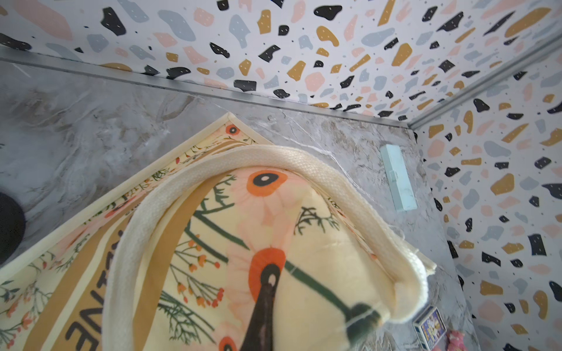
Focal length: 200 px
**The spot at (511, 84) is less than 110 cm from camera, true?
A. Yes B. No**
A.

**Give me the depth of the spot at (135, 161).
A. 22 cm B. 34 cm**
B.

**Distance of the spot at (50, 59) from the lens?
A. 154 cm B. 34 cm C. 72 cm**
B.

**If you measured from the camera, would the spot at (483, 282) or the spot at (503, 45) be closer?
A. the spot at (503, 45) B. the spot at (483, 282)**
A.

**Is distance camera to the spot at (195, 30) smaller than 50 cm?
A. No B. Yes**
B.

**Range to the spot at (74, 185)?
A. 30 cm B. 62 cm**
A.

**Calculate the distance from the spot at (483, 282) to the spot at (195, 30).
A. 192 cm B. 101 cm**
B.

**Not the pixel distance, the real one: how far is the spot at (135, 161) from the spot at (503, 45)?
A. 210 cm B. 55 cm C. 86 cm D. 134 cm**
C.

